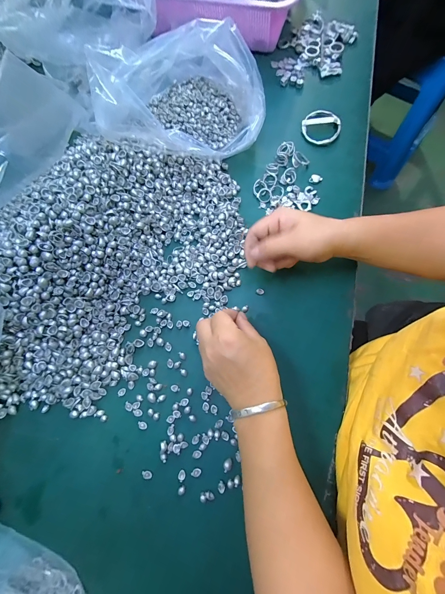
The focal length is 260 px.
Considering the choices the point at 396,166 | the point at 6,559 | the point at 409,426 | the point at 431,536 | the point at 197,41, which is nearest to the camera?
the point at 431,536

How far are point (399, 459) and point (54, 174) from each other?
487mm

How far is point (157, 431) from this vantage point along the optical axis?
0.985ft

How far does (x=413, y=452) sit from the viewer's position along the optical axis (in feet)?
0.618

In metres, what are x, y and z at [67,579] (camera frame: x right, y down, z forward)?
(-0.159, 0.289, 0.263)

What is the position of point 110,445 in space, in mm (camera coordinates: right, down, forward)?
(-131, 173, 301)

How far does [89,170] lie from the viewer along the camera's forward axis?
339mm

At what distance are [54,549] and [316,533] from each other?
0.903ft

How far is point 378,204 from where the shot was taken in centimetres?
113.1

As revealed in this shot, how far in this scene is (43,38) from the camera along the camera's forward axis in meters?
0.378

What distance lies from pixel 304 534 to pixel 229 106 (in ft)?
1.763

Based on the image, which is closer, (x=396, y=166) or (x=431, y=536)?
(x=431, y=536)

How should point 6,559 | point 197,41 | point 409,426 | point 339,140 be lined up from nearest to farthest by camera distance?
point 409,426, point 6,559, point 197,41, point 339,140

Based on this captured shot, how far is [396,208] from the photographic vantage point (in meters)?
1.111

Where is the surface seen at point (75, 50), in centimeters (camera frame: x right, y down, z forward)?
(-22.9, -38.4, 40.0)

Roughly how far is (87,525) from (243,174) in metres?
0.488

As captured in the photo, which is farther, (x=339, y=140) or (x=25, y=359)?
(x=339, y=140)

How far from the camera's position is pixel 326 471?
0.283 metres

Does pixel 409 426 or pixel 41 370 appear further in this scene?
pixel 41 370

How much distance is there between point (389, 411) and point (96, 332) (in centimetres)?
32.3

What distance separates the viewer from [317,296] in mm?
338

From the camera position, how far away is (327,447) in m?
0.291

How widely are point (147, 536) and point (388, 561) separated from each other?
23.9 cm
